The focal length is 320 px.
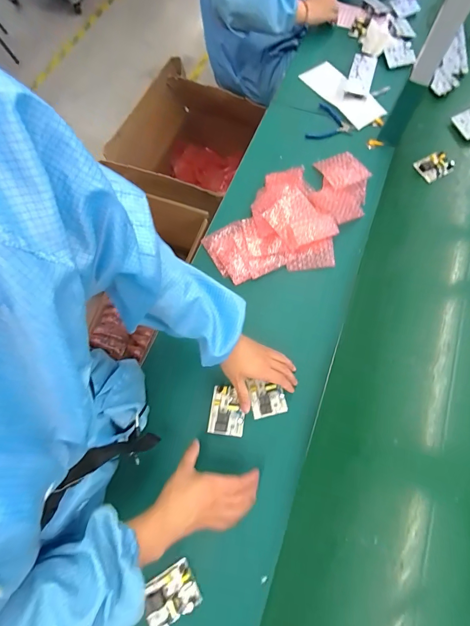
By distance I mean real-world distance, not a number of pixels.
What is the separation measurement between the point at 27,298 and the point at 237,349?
1.150 feet

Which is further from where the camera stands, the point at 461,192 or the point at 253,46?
the point at 253,46

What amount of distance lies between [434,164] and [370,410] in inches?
24.43

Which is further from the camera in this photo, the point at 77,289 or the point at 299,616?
the point at 299,616

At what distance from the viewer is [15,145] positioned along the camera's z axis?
8.23 inches

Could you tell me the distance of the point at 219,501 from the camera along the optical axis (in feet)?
1.59

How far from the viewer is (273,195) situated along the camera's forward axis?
69.6cm

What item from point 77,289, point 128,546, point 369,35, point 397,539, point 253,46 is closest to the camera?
point 77,289

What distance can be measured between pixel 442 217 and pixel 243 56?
91.3cm

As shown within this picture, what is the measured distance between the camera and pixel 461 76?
805mm

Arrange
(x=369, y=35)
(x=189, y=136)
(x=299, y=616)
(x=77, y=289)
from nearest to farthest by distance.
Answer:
(x=77, y=289)
(x=299, y=616)
(x=369, y=35)
(x=189, y=136)

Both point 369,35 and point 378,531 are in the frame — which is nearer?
point 378,531

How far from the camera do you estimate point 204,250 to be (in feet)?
2.37

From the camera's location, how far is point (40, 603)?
1.115 ft

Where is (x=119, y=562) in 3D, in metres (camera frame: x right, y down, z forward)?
(-0.122, 0.267, 0.379)

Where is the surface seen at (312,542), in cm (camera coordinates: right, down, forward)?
(15.0, 42.8, 63.2)

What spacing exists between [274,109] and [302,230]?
1.517ft

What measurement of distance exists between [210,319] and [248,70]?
1.12m

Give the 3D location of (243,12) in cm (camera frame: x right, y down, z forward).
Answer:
(2.3, -77.1, 76.1)

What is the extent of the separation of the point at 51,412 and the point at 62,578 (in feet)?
0.60

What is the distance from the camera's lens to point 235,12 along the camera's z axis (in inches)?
29.83

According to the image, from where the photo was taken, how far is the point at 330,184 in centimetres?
72.4

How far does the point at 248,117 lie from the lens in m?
1.30
